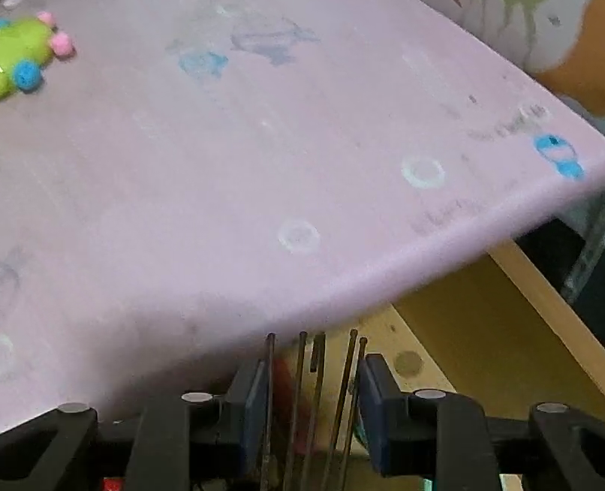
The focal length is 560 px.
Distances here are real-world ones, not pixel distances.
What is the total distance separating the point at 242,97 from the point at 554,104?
15.7cm

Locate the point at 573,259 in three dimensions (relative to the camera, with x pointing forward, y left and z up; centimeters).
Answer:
(34.0, -17.8, -1.0)

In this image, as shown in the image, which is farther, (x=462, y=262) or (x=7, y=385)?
(x=462, y=262)

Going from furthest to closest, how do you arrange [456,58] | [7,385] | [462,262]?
[456,58]
[462,262]
[7,385]

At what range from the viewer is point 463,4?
30.0 cm

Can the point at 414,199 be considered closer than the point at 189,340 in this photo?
No

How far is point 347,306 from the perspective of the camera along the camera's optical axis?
7.80 inches

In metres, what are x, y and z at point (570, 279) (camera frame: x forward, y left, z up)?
(0.349, -0.180, -0.024)

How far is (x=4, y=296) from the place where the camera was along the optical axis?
198mm

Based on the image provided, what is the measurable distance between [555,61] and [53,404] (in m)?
0.278

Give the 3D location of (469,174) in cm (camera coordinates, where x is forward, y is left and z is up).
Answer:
(22.9, -7.0, 3.0)

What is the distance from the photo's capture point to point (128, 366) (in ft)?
0.588

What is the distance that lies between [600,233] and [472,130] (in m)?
0.129

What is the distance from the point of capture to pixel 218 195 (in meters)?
0.227

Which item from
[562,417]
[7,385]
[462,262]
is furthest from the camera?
[462,262]

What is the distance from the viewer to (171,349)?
0.183 metres

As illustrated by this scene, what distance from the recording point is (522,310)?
255mm

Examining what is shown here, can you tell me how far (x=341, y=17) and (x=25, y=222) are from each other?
213 mm

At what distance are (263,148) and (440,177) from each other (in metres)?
0.078

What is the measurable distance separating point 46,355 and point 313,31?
22.6 centimetres

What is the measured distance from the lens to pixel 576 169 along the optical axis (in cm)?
22.9

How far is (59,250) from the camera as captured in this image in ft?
0.694

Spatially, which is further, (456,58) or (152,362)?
(456,58)
